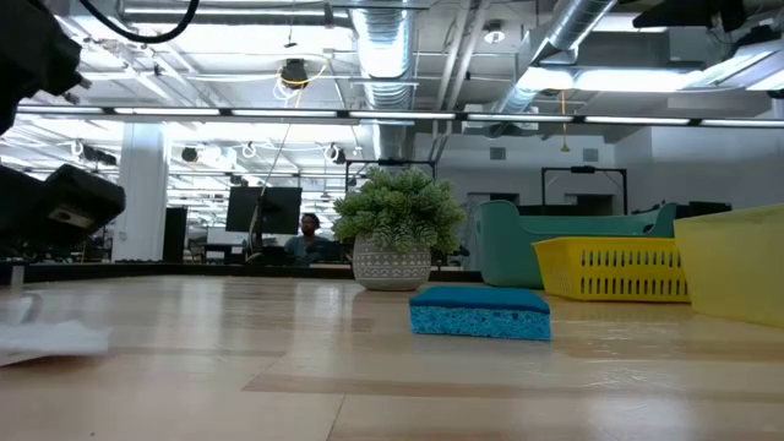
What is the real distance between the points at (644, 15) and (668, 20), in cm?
2.7
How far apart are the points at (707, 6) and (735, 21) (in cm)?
4.0
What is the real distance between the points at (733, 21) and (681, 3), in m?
0.058
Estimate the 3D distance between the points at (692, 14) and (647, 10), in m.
0.047
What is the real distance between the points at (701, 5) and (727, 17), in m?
0.032
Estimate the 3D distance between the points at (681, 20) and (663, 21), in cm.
1.8
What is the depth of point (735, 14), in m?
0.438
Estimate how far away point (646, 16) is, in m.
0.477
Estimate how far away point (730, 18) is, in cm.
44.3
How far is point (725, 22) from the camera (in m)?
0.449
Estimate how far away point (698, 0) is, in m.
0.446
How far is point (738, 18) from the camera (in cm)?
44.4
